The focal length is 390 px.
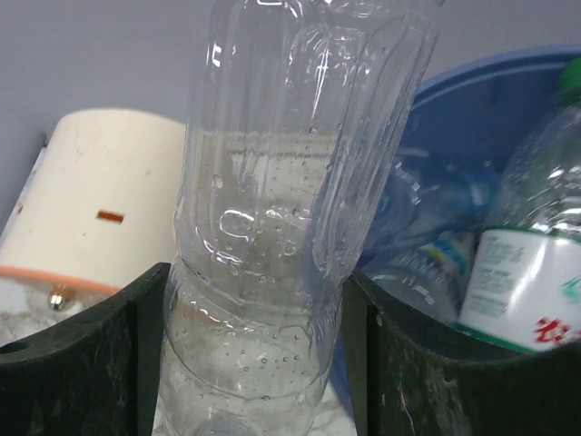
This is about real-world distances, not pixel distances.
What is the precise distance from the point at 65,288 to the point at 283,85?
290 mm

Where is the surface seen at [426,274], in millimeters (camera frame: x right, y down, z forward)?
(74, 31, 219)

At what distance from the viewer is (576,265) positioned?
0.18m

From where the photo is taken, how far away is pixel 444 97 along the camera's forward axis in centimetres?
24.4

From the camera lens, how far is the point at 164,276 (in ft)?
0.42

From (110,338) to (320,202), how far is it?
98mm

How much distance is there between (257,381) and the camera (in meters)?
0.15

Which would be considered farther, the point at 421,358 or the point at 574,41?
the point at 574,41

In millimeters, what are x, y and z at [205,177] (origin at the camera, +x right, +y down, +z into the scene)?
(-36, -17, 163)

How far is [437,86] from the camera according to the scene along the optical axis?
0.791 ft

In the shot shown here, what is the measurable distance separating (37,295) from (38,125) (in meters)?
0.37

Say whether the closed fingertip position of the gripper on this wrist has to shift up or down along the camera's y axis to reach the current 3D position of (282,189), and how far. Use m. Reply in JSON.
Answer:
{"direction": "up", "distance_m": 0.031}

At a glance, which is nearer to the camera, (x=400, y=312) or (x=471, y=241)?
(x=400, y=312)

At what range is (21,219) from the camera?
1.144ft

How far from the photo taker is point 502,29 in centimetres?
35.6

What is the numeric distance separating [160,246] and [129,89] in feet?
1.17

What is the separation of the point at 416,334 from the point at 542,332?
13.1cm

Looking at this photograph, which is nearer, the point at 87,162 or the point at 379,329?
the point at 379,329

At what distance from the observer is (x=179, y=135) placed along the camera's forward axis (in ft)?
1.20

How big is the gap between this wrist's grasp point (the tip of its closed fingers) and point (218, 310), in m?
0.02

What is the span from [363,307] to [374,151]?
0.231 ft

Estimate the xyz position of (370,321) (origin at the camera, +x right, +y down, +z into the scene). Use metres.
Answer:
(0.020, 0.026, 0.099)

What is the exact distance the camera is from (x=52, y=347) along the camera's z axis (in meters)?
0.07

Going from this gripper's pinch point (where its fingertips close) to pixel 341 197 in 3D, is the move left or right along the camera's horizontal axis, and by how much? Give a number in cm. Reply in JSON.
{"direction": "right", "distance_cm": 3.5}

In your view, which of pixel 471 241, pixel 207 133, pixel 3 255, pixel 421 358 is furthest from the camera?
pixel 3 255

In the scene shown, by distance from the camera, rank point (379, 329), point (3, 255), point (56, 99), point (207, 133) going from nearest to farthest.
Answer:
point (379, 329) < point (207, 133) < point (3, 255) < point (56, 99)

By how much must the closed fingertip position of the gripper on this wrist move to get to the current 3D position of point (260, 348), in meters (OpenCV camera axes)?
(0.002, 0.033, 0.008)
